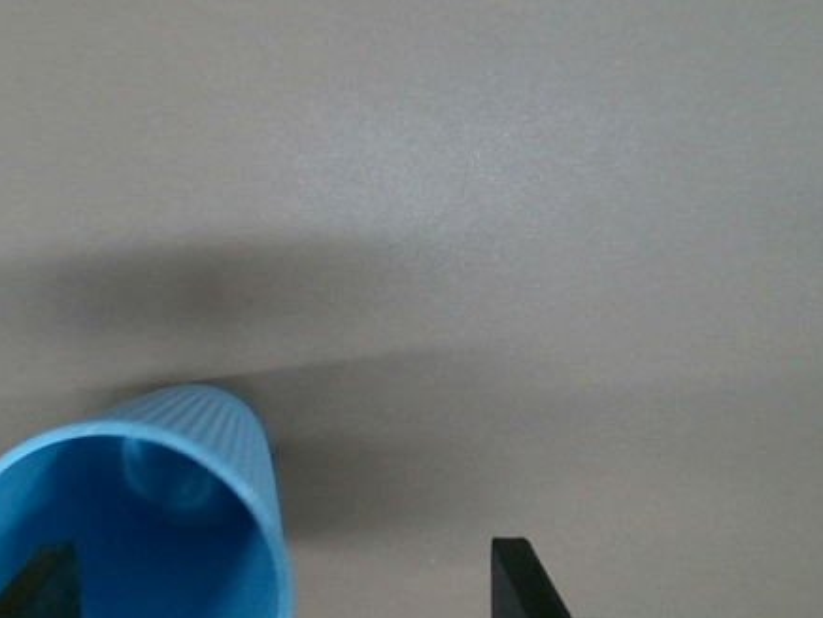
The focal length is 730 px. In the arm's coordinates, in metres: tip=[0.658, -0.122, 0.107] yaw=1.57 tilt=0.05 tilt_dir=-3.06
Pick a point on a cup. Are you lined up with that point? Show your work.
Cup: at (159, 486)
Going straight down, the gripper lands at: (288, 535)
Error right in the picture ~ -0.054 m
Error up in the picture ~ -0.020 m (measured in the arm's xy plane; from this camera angle, the point appears above the landing spot)
Picture right, in the arm's axes = (cos(yaw), sin(yaw)) = (cos(1.57), sin(1.57)) = (0.001, 1.000)
Picture up, in the arm's axes = (-sin(yaw), cos(yaw)) = (-1.000, 0.001)
Move = error right * picture right + error up * picture up = -0.054 * (0.001, 1.000) + (-0.020) * (-1.000, 0.001) = (0.020, -0.054) m
Goal = tip + move = (0.658, -0.122) + (0.020, -0.054) = (0.678, -0.176) m
Distance to move = sqrt(0.020**2 + (-0.054)**2) = 0.058 m
Lined up (within 0.02 m)? 0.058 >= 0.02, so no
